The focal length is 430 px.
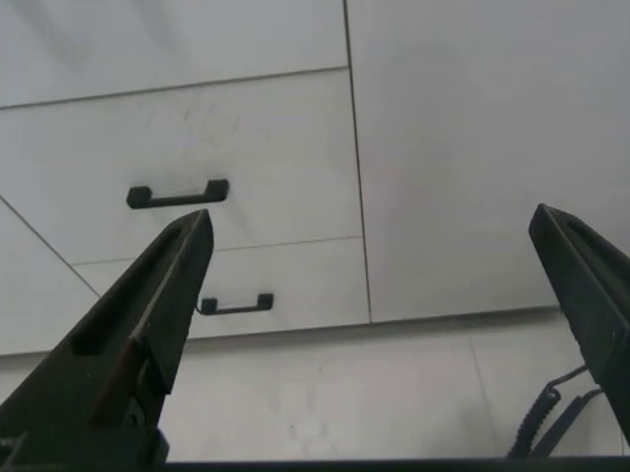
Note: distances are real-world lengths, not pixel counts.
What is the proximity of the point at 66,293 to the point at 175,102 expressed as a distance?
1.147 ft

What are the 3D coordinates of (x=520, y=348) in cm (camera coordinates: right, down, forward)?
(35.6, 19.4, 71.2)

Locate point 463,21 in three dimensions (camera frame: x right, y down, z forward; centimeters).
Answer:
(11.2, -16.1, 31.4)

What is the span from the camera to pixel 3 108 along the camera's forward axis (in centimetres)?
36.5

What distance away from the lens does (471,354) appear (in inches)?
28.25

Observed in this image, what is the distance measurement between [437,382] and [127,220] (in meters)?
0.53

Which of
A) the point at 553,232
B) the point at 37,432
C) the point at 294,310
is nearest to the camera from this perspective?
the point at 37,432

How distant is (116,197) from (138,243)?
7.5 cm

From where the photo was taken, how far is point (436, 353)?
727 millimetres

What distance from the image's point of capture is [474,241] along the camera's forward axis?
20.48 inches

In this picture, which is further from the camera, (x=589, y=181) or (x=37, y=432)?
(x=589, y=181)

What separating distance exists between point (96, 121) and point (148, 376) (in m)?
0.35

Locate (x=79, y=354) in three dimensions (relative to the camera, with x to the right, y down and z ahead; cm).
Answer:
(-4.3, 2.2, 8.1)

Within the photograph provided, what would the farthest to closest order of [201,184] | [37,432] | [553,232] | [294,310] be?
[294,310] > [201,184] > [553,232] > [37,432]

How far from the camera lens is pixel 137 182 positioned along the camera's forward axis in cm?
43.2

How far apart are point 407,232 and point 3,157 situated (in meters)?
0.41

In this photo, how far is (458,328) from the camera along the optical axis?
2.457 feet

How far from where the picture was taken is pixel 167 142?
0.40 metres

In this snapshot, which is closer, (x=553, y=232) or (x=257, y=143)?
(x=553, y=232)

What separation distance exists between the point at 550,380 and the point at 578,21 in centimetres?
57.2

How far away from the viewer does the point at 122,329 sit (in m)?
0.09

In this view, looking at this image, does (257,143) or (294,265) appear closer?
(257,143)

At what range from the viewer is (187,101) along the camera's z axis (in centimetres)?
36.4
